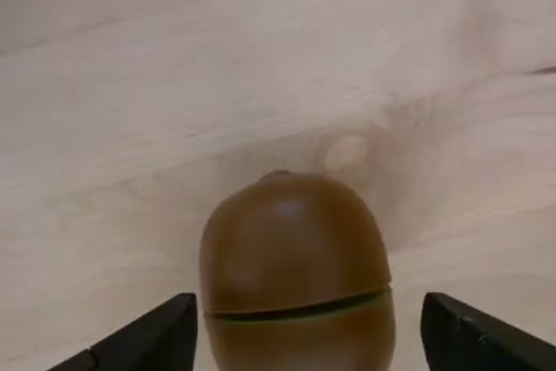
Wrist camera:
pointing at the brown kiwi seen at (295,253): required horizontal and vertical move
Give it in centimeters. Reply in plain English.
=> 0.2 centimeters to the left and 1.4 centimeters up to line up with the brown kiwi.
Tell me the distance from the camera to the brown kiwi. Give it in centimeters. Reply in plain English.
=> It's roughly 10.6 centimeters from the lens.
